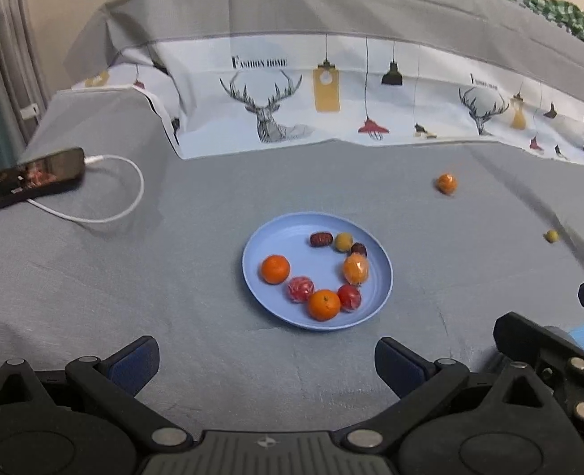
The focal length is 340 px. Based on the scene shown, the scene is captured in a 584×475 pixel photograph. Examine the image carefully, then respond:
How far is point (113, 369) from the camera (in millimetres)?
91

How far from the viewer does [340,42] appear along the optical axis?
67.2 centimetres

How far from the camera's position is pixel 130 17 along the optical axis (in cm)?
56.0

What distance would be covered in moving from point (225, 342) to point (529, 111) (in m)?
1.06

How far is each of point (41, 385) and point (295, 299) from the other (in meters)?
0.34

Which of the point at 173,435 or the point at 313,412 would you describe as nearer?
the point at 173,435

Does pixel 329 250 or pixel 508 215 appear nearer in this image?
pixel 329 250

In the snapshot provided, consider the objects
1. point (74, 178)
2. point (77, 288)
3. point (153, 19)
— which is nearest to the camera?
point (77, 288)

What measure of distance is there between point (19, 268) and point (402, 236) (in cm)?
51.0

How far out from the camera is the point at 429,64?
70.8 centimetres

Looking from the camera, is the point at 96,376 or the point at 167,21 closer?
the point at 96,376

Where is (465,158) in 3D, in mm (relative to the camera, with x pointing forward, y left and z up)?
(710, -419, 195)

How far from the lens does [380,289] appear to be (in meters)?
0.42

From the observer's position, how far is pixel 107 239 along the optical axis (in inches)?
12.62

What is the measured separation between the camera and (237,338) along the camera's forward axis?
1.193ft

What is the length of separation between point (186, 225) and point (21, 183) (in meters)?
0.25

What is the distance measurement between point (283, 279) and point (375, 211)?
0.22 meters

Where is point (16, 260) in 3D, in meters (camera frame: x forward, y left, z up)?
(0.228, 0.252, -0.016)

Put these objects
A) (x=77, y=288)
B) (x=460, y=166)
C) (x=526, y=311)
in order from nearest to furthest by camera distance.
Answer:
1. (x=77, y=288)
2. (x=526, y=311)
3. (x=460, y=166)

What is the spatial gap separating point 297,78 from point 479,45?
0.52 m

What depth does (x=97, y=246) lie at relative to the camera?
30.2cm

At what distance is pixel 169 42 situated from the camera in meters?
0.60

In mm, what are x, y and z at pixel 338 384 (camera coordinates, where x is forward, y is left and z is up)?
(338, -53, -159)
